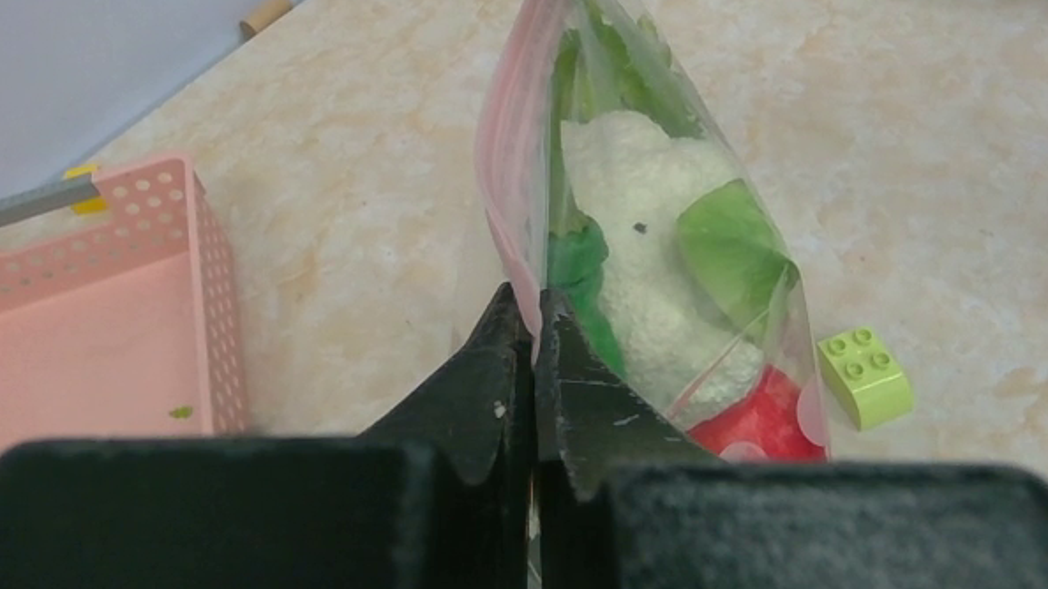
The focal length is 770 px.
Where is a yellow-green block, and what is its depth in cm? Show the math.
Pixel: (865, 374)
Endpoints: (842, 332), (887, 422)
Size in the image = √((887 - 842)² + (422 - 332)²) = 101 px
Real size ≈ 5.1 cm
Depth = focal length × real size / size in the image = 770 × 5.1 / 101 = 38.9 cm
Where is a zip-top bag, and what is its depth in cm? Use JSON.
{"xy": [653, 228], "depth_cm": 22.0}
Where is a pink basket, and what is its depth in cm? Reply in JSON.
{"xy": [0, 351], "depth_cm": 50.4}
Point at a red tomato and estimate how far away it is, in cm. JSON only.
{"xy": [750, 422], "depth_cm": 22.7}
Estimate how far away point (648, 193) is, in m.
0.224
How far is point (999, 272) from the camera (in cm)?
45.9
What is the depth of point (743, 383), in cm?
22.0
